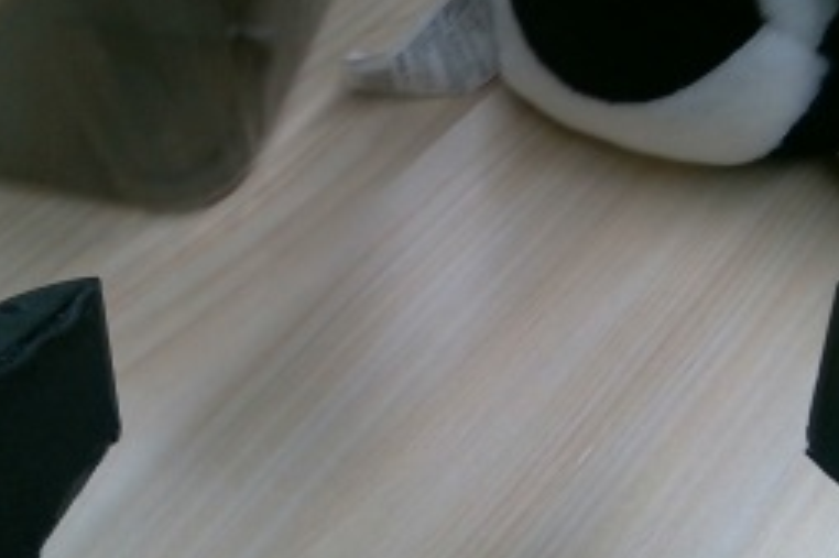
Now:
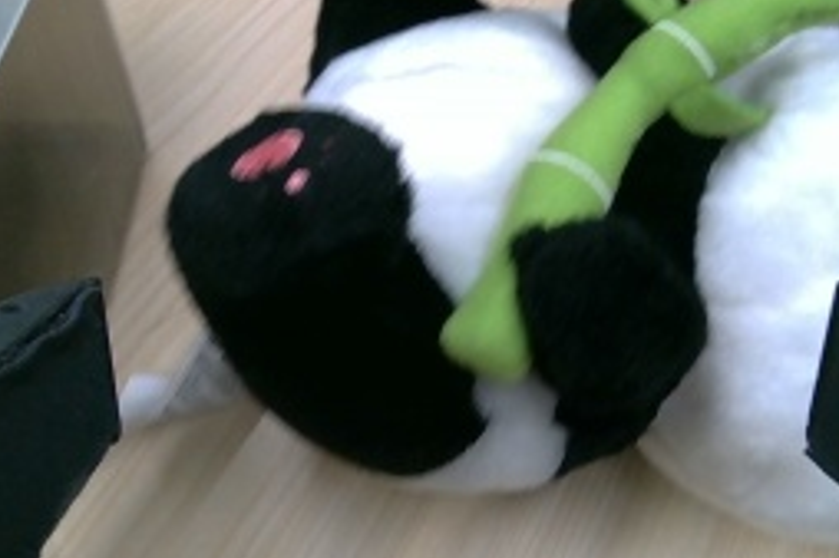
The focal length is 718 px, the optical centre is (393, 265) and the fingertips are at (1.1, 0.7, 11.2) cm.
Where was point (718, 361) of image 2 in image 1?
out of view
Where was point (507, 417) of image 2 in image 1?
[784, 19]
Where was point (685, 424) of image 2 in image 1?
out of view
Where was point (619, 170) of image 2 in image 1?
out of view
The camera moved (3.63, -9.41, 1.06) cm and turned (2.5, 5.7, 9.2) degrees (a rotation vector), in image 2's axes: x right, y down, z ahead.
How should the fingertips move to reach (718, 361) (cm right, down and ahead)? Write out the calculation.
Match in image 1: out of view, so can't triangulate
Depth ~ 16.2 cm
Right of the camera = (x - centre x) * depth / focal length = (718 - 393) * 16.2 / 718 = 7.3 cm
Down from the camera = (y - centre y) * depth / focal length = (361 - 265) * 16.2 / 718 = 2.2 cm
From the fingertips = (right, down, depth) - fingertips = (7.3, 2.2, 16.2) - (1.1, 0.7, 11.2) = (6.2, 1.5, 5.0) cm
Is that point where the fingertips would close? no
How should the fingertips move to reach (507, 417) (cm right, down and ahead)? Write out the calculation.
Match in image 1: (784, 19)
Lens distortion: small
With the camera's turn undone = (784, 19) rotated by (-2.5, -5.7, -9.2) degrees = (653, 13)
Disparity in y = 13 - 417 = -404 px
Pixels from centre = 13 - 265 = -252 px
Depth = (focal length * move down - pixels from centre * move ahead) / disparity = (718 * (-9.41) - (-252) * 1.06) / (-404) = (-6756.38 - (-267.12)) / (-404) = -6489.26 / (-404) = 16.1 cm
Right of the camera = (x - centre x) * depth / focal length = (507 - 393) * 16.1 / 718 = 2.6 cm
Down from the camera = (y - centre y) * depth / focal length = (417 - 265) * 16.1 / 718 = 3.4 cm
From the fingertips = (right, down, depth) - fingertips = (2.6, 3.4, 16.1) - (1.1, 0.7, 11.2) = (1.5, 2.7, 4.9) cm
Is that point where the fingertips would close? no
